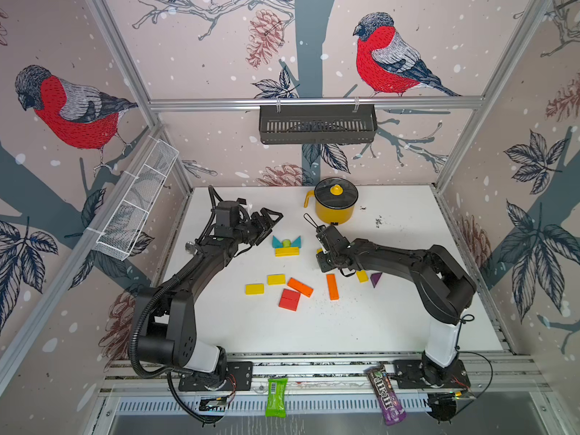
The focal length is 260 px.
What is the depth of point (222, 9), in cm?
76.5
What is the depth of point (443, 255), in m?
0.53
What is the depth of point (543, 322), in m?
0.72
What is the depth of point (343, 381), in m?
0.74
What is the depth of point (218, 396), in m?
0.72
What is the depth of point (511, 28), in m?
0.78
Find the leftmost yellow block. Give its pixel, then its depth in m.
(251, 289), 0.913 m
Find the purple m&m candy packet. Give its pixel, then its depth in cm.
(393, 412), 68.2 cm
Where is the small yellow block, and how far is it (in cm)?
(280, 280), 92.4 cm
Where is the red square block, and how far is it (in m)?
(289, 299), 0.907 m
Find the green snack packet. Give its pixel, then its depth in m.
(277, 387), 0.715 m
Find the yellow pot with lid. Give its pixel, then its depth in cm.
(335, 199), 106.3 cm
